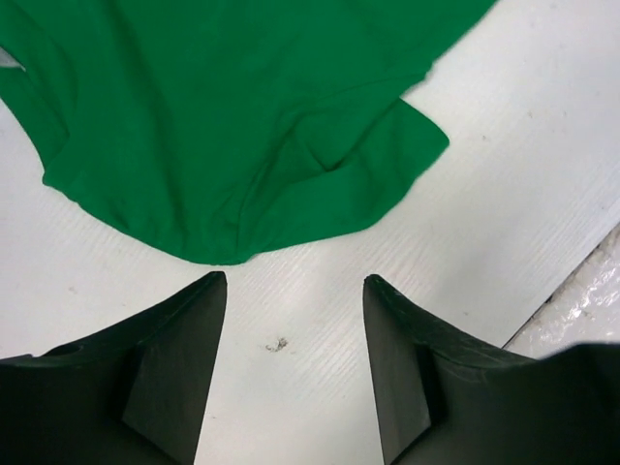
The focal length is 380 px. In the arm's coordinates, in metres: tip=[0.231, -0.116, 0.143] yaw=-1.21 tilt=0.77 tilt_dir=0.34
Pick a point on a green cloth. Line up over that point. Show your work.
Green cloth: pixel (227, 131)
Spot straight below the gripper: (295, 242)
Gap right in the picture ≈ -0.048 m
Gap up in the picture ≈ 0.078 m
Picture right, in the arm's axes = (cos(yaw), sin(yaw)) = (cos(-1.21), sin(-1.21)) = (0.353, -0.936)
Picture up, in the arm's axes = (-sin(yaw), cos(yaw)) = (0.936, 0.353)
Move = gap right × picture right + gap up × picture up = -0.048 × (0.353, -0.936) + 0.078 × (0.936, 0.353) = (0.056, 0.072) m
Target = tip + move = (0.231, -0.116) + (0.056, 0.072) = (0.287, -0.044) m
Length of the move = √(0.056² + 0.072²) = 0.091 m
Lined up before moving (within 0.02 m)? 0.091 ≥ 0.02, so no
